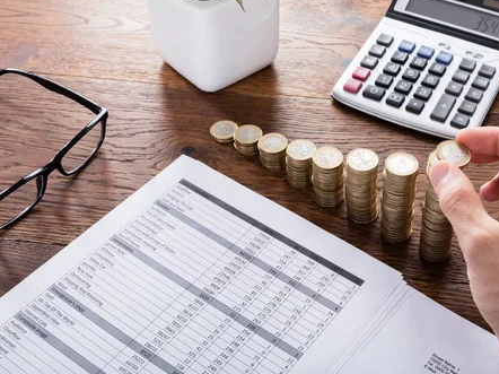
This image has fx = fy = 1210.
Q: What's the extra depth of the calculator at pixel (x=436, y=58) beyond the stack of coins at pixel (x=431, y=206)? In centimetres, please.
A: 15.6 cm
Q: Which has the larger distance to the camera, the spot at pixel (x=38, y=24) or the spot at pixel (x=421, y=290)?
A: the spot at pixel (x=38, y=24)
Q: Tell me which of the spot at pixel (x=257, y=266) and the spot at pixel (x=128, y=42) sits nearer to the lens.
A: the spot at pixel (x=257, y=266)
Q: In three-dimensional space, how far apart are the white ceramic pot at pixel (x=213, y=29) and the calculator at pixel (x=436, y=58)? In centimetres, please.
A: 19.1 cm
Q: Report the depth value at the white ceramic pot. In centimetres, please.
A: 94.8 cm
